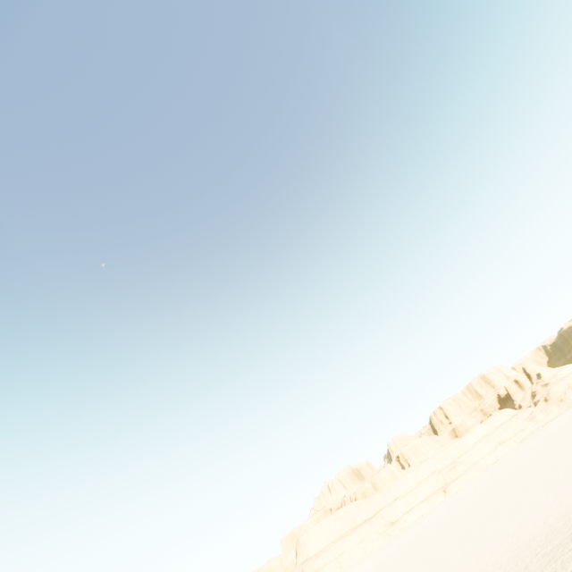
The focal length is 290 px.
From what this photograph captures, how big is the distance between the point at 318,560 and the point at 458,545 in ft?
159

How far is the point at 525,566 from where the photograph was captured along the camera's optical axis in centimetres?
1349

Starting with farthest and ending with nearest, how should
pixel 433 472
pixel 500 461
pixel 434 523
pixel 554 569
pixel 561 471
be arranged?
pixel 433 472, pixel 500 461, pixel 434 523, pixel 561 471, pixel 554 569

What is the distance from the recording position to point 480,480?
186 ft

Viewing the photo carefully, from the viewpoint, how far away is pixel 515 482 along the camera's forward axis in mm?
33281

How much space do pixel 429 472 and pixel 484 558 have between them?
222ft

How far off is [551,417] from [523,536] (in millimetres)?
77262

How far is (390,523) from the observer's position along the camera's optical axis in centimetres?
6400

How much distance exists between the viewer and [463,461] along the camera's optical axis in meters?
70.8

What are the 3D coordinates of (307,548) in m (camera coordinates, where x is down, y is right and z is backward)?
(58.61, 4.89, -63.91)

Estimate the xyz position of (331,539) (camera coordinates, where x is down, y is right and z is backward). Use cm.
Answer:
(5709, 1017, -6444)

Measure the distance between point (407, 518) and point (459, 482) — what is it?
571 inches

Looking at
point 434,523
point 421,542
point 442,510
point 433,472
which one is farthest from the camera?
point 433,472

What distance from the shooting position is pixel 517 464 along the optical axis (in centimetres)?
4534

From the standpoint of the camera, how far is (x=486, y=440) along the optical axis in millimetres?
75750

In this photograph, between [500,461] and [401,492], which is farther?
[401,492]

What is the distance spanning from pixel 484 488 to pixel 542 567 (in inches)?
1654

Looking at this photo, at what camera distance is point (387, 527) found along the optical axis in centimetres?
6275

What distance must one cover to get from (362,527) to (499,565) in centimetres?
6119

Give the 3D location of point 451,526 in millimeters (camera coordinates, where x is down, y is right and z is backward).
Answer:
(28371, 19528, -33688)

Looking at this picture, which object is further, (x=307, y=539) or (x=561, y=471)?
(x=307, y=539)

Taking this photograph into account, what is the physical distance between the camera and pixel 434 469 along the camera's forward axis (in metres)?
73.1

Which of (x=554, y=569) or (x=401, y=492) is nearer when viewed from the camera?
(x=554, y=569)
